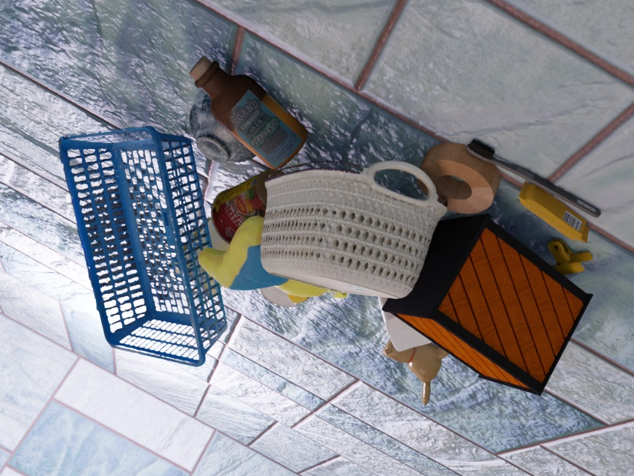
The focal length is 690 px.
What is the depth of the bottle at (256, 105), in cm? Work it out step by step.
Edge pixels: (195, 63), (295, 156)
Physical span parallel to the image plane: about 16.6 cm
Apparent span = sqrt((295 - 195)^2 + (156 - 63)^2) = 137 px
Depth = focal length * physical span / apparent span = 690 * 16.6 / 137 = 83.6 cm
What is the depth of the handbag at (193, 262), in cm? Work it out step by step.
Edge pixels: (207, 220), (219, 293)
Physical span parallel to the image plane: about 12.9 cm
Apparent span = sqrt((219 - 207)^2 + (293 - 220)^2) = 74 px
Depth = focal length * physical span / apparent span = 690 * 12.9 / 74 = 120.3 cm
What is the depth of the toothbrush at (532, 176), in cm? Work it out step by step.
Edge pixels: (468, 142), (598, 216)
Physical span parallel to the image plane: about 16.6 cm
Apparent span = sqrt((598 - 468)^2 + (216 - 142)^2) = 150 px
Depth = focal length * physical span / apparent span = 690 * 16.6 / 150 = 76.4 cm
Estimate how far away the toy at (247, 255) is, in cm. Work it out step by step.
Edge pixels: (252, 216), (342, 298)
Physical span parallel to the image plane: about 18.0 cm
Apparent span = sqrt((342 - 252)^2 + (298 - 216)^2) = 122 px
Depth = focal length * physical span / apparent span = 690 * 18.0 / 122 = 101.8 cm
